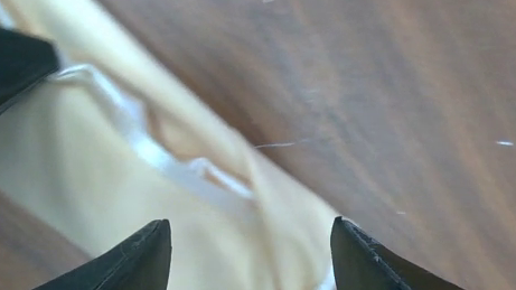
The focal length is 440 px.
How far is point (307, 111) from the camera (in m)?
0.210
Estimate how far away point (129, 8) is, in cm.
19.8
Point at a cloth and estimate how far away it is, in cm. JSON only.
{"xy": [112, 149], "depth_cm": 20.3}
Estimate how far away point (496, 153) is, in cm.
21.8
